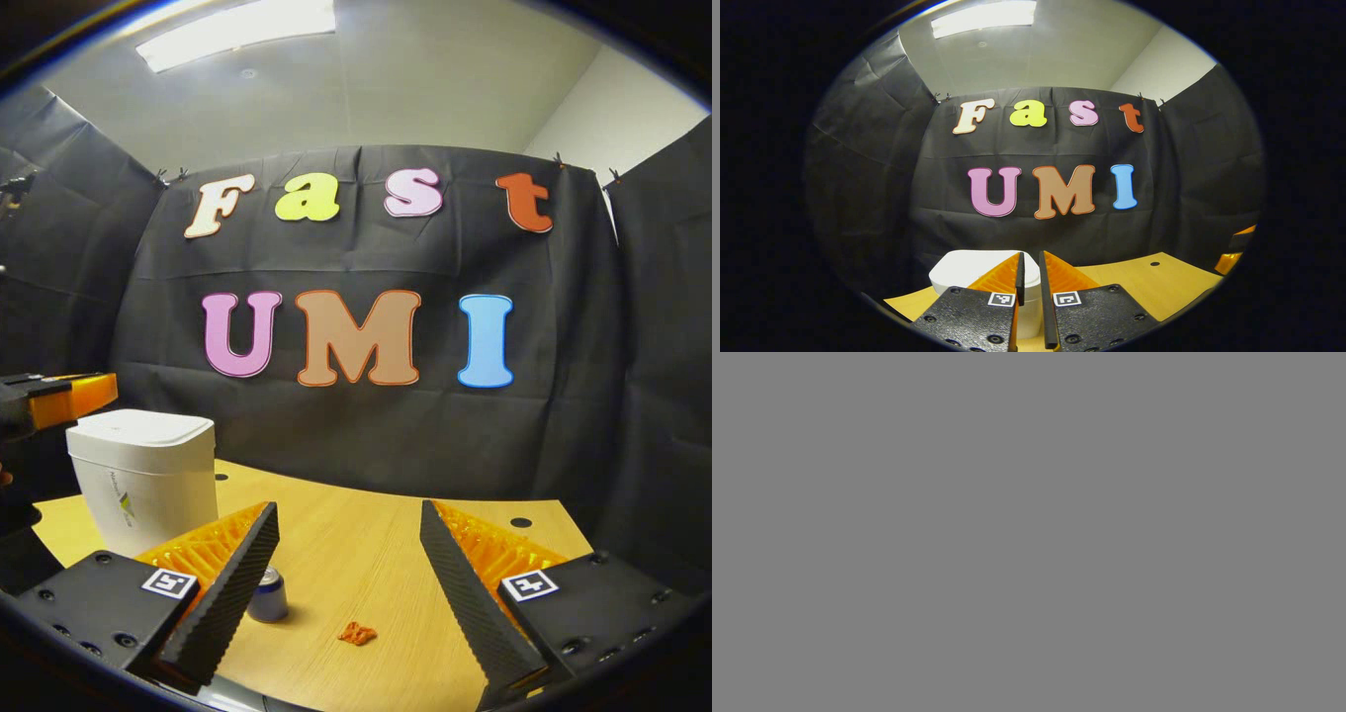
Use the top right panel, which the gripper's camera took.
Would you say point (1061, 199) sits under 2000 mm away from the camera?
Yes.
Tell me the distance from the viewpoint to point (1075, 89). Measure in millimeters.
Approx. 883 mm.
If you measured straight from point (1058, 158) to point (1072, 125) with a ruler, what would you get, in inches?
Approx. 10.2 in.
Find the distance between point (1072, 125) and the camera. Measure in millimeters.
Approx. 847 mm.
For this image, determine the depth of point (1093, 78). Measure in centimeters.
Approx. 155.4 cm.
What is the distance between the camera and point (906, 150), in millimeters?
Approx. 659 mm.
